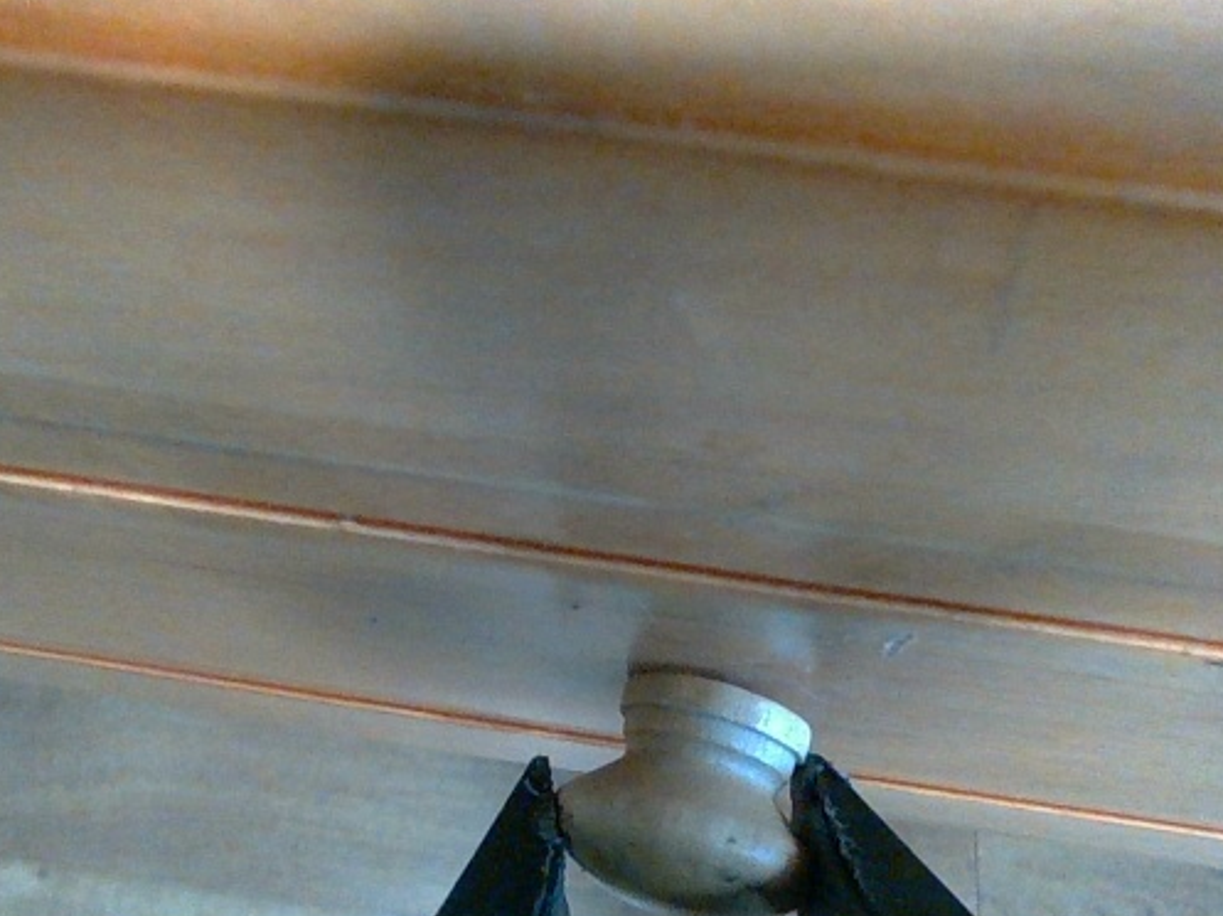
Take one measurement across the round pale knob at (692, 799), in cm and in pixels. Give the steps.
Actual size ≈ 2.0 cm
Edges: (657, 907), (731, 685)
Size in pixels = √((731 − 657)² + (907 − 685)²) = 234 px
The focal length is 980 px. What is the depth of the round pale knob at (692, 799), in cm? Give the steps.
Distance = focal length × actual size / size in pixels = 980 × 2.0 / 234 = 8.4 cm
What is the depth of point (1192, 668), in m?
0.07
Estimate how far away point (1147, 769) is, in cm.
9.5
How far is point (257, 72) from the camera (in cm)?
3.4
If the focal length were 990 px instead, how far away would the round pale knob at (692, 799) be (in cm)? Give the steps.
Distance = focal length × actual size / size in pixels = 990 × 2.0 / 234 = 8.5 cm
